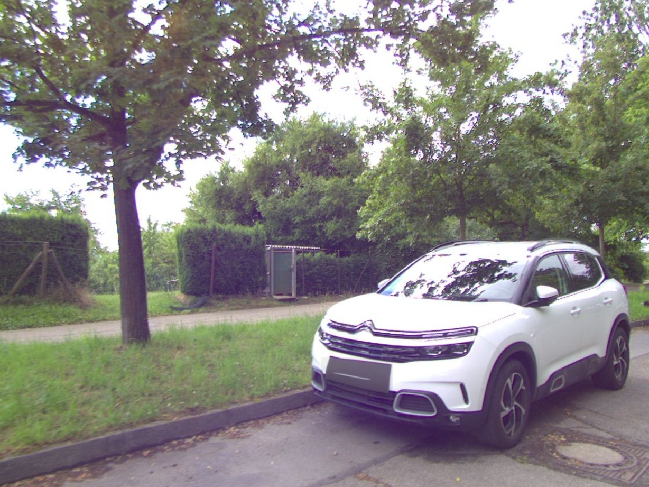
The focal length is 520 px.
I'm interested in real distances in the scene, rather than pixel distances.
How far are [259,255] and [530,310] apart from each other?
44.9ft

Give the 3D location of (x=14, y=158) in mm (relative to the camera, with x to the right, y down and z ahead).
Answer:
(-4476, -1186, 7207)

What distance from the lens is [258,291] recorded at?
17753 mm

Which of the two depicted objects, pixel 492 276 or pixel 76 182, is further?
pixel 492 276

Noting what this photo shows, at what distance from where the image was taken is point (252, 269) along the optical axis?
17.5 meters

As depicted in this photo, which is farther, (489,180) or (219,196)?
(219,196)

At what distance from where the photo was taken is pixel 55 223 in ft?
43.9

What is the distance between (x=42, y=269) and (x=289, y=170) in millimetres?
15188

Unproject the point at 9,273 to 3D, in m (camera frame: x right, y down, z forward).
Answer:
(-7.94, 0.70, 12.49)

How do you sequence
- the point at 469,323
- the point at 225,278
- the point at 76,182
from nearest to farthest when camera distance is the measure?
the point at 469,323, the point at 76,182, the point at 225,278

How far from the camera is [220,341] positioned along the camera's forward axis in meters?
6.85

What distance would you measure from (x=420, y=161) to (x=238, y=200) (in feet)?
51.0

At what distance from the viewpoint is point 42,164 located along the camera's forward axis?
15.7 feet

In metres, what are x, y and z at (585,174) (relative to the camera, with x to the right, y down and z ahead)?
(6.18, -1.56, 13.32)

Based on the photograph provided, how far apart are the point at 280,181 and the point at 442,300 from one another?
20641mm

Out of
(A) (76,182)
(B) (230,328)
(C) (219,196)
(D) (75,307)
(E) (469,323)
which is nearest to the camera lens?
(E) (469,323)

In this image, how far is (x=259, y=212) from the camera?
28021 mm

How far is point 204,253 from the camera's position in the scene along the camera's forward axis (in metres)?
16.0

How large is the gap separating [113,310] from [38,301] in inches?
73.1

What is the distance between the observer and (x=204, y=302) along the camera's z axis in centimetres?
1562

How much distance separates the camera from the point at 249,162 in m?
24.4

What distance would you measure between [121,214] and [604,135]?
47.2 feet

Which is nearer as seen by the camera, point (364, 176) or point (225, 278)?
point (364, 176)
